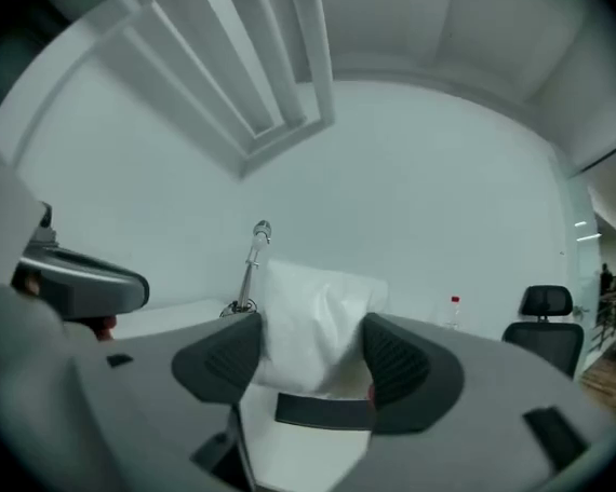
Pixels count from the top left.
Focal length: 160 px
**Question:** How much distance separates the camera from the spot at pixel (x=347, y=317)? Round it. Spell it out.
**Answer:** Nine centimetres.

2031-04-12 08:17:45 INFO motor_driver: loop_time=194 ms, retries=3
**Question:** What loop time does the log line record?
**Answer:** 194 ms

**Question:** Between the spot at pixel (x=348, y=158) and the spot located at (x=317, y=316), how far is it? Round it. Spell it out.
**Answer:** Eighty-six centimetres.

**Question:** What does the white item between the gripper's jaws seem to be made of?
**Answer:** Thin plastic or paper

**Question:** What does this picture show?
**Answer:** A gripper's two dark jaws hold a crinkled white item above a white surface, with a pale wall, a bottle and an office chair in the background.

**Question:** I want to know how far the spot located at (x=317, y=316) is from the camera. Round it. Spell it out.
**Answer:** Nine centimetres.

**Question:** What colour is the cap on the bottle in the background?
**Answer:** Red

